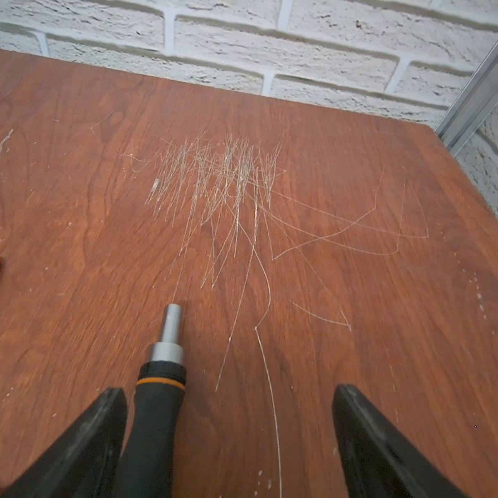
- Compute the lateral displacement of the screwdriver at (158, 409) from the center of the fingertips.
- left by 0.033 metres
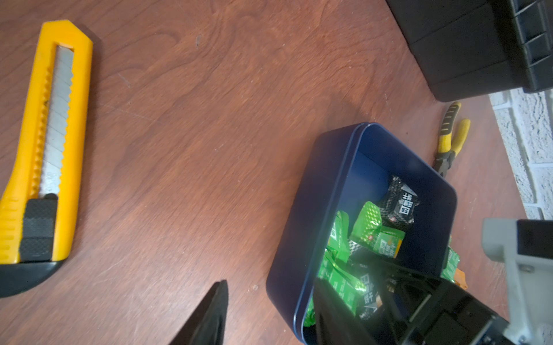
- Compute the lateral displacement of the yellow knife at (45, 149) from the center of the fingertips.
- left by 0.138 metres
